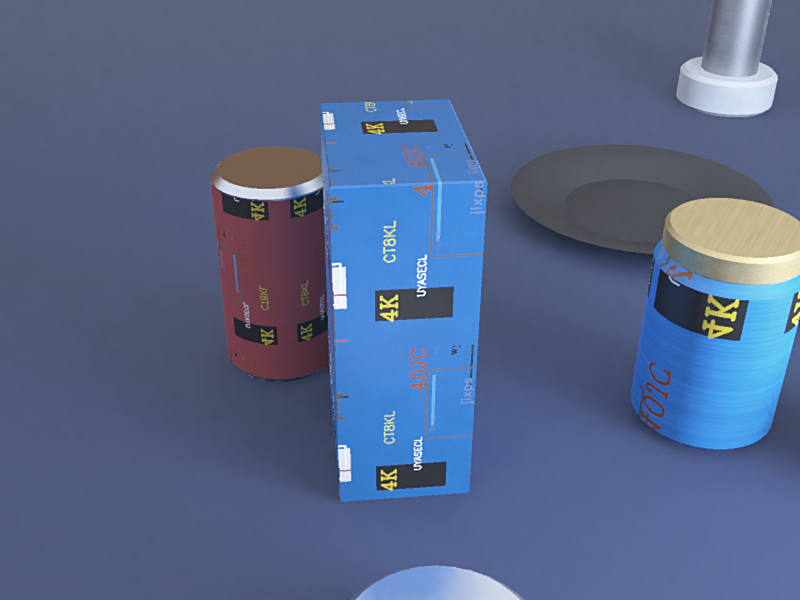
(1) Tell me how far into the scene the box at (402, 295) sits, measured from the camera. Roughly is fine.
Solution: 41 cm.
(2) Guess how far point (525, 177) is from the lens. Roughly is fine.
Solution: 77 cm.
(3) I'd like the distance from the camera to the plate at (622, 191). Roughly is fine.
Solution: 78 cm.
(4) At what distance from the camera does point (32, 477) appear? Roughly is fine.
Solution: 48 cm.
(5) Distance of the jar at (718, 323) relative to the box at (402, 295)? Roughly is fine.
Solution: 16 cm.
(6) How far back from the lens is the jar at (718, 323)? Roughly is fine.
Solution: 46 cm.
